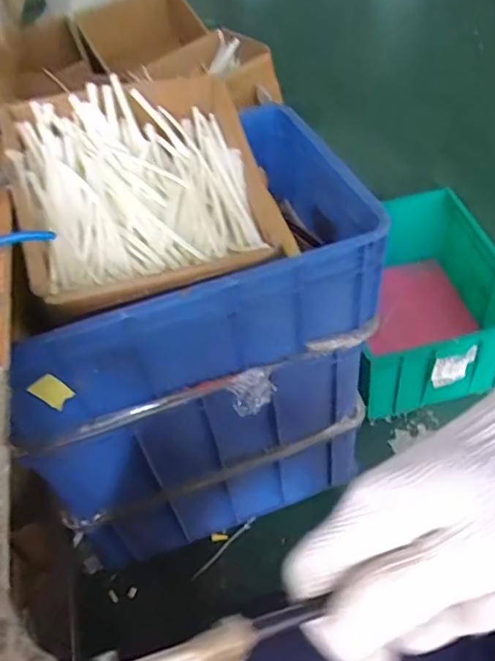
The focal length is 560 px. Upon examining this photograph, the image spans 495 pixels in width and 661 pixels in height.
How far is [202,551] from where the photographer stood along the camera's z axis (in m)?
1.150

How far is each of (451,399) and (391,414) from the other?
14.4cm

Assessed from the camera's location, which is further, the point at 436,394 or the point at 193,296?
the point at 436,394

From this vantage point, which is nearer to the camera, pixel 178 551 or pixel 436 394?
pixel 178 551

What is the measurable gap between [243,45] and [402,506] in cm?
166.7

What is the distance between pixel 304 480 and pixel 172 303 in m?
0.597

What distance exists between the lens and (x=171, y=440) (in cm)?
90.8

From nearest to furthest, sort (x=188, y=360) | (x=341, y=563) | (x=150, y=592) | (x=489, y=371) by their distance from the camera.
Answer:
(x=341, y=563), (x=188, y=360), (x=150, y=592), (x=489, y=371)

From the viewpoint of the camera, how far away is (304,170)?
989mm

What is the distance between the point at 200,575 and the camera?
112.8 centimetres

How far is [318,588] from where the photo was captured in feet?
0.731

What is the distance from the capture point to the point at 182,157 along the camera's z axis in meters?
0.906

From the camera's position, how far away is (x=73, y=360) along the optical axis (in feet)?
2.387

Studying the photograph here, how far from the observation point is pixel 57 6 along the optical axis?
6.813ft

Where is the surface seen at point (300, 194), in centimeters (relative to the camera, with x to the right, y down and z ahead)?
(10.0, -25.0, 106.4)

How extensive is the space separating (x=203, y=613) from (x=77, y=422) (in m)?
0.578

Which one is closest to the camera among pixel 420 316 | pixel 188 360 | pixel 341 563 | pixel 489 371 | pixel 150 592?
pixel 341 563

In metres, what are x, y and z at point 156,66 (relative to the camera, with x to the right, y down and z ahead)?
(-0.258, -0.755, 1.716)

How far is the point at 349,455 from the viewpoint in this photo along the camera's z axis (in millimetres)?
1142

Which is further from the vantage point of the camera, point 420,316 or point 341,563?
point 420,316

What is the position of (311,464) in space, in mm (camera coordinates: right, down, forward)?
(129, 272, 1119)

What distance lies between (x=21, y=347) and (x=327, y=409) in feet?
1.771

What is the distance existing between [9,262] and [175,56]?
1.266 meters
